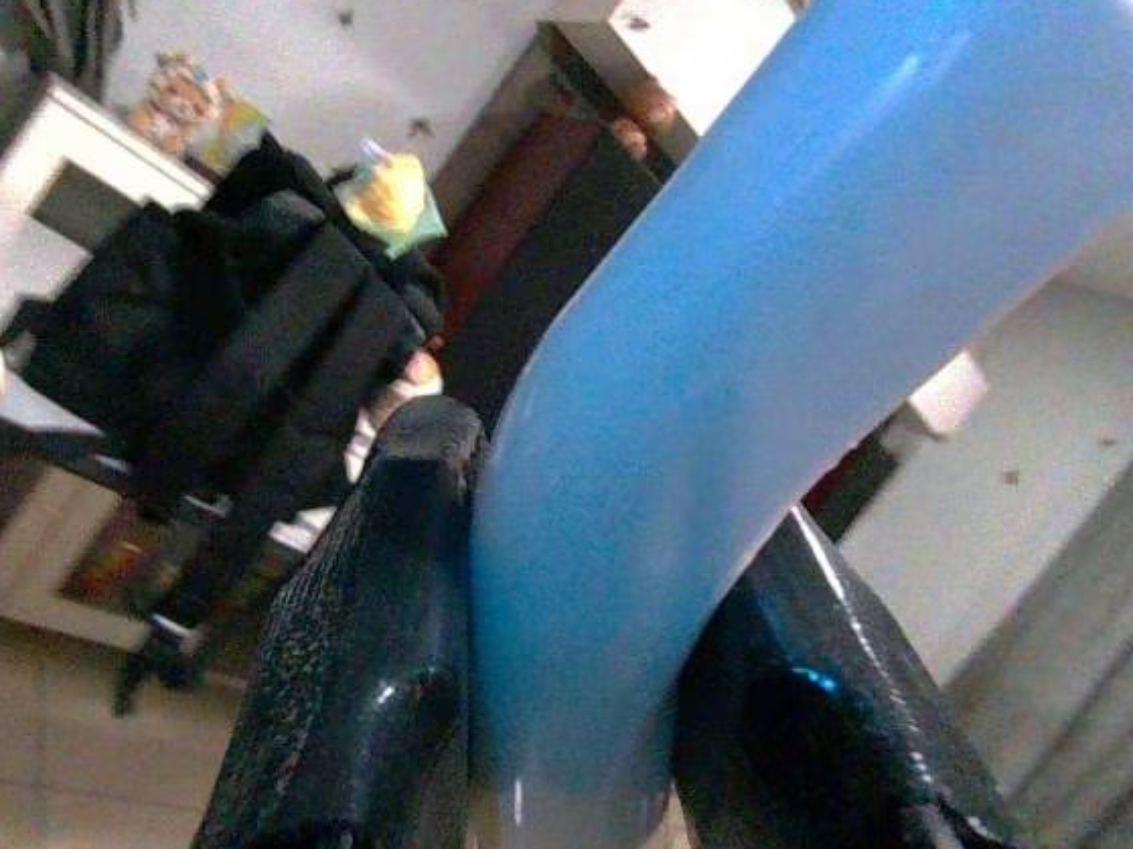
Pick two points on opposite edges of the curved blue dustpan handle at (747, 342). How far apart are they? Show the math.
Physical span ~ 2.3 cm
Edges: (620, 245), (864, 433)
Span in pixels = sqrt((864 - 620)**2 + (433 - 245)**2) = 308 px
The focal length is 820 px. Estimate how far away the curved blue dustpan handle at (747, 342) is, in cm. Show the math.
Depth = focal length * physical span / span in pixels = 820 * 2.3 / 308 = 6.1 cm
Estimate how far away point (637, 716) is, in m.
0.065
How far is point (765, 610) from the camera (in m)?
0.061
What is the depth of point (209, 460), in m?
0.548
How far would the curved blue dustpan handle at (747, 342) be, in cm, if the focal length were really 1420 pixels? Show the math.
Depth = focal length * physical span / span in pixels = 1420 * 2.3 / 308 = 10.6 cm
